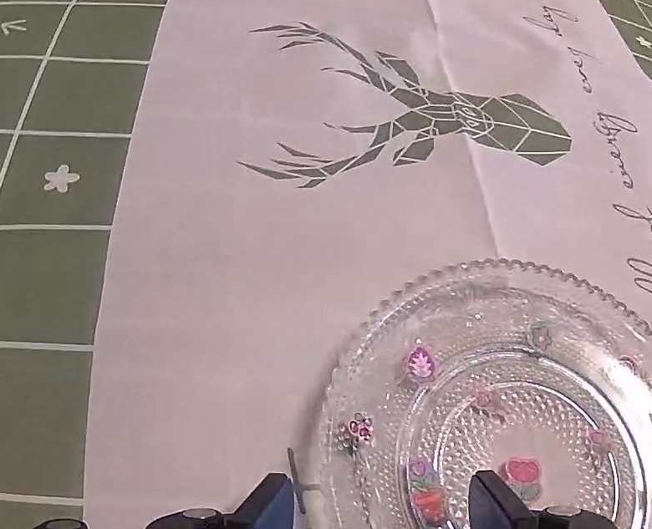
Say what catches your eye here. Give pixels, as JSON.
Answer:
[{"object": "clear glass plate", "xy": [557, 439]}]

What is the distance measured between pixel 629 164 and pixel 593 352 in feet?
0.428

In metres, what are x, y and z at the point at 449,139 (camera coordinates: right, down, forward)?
(0.055, -0.057, 0.276)

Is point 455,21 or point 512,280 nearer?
point 512,280

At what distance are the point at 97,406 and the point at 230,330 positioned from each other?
5.0 cm

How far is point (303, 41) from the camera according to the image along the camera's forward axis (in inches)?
11.66

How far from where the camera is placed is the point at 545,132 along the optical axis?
297 millimetres

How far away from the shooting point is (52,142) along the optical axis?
231 millimetres

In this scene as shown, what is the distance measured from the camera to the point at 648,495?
0.630 ft

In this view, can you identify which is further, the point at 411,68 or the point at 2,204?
the point at 411,68

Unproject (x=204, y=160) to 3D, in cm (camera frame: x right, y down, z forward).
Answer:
(-4.8, -4.1, 24.0)

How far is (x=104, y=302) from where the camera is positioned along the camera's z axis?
0.197 m

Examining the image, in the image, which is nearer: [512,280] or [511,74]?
[512,280]

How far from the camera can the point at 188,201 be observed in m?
0.227

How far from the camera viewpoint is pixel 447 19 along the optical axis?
33.9cm

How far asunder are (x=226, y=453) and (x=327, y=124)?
148mm

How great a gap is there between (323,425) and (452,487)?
0.147 feet

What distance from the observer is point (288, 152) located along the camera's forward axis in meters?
0.251
